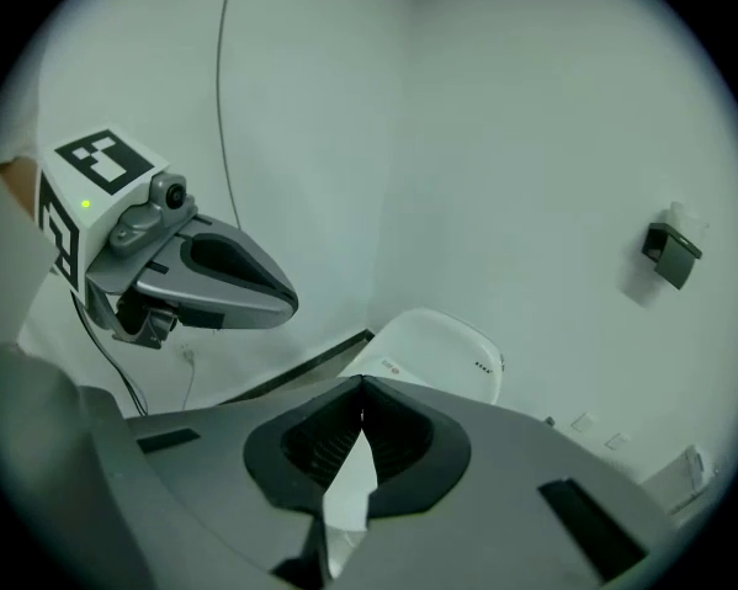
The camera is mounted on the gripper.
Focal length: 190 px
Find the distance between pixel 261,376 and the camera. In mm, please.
730 mm
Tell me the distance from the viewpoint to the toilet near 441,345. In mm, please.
517 mm
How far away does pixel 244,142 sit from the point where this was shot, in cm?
33.1 cm
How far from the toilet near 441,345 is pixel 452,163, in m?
0.650 m
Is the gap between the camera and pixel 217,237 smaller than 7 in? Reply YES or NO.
YES
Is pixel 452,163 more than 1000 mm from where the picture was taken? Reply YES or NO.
NO
